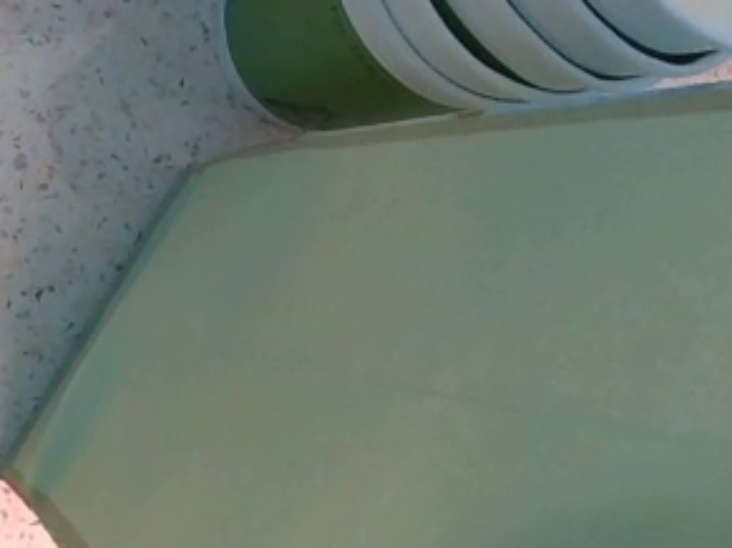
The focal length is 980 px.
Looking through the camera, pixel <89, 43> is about 29 cm away.
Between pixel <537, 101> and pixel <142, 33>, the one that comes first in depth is pixel <537, 101>.
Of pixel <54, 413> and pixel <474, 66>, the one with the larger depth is pixel <54, 413>.
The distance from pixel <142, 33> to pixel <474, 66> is 13 cm.
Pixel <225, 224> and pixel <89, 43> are 9 cm apart.
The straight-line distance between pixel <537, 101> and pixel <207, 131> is 13 cm.
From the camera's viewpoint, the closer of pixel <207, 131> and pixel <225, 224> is pixel <225, 224>.
